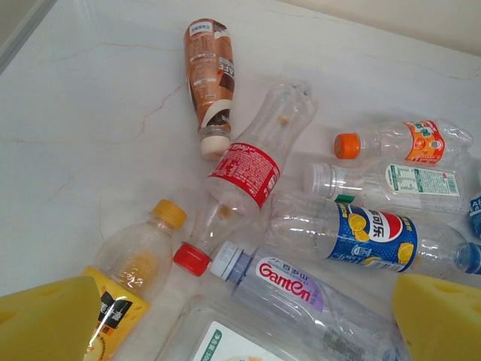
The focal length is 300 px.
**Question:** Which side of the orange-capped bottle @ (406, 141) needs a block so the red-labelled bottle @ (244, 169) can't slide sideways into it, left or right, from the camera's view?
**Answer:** left

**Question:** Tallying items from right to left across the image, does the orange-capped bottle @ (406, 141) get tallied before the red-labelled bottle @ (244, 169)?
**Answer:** yes

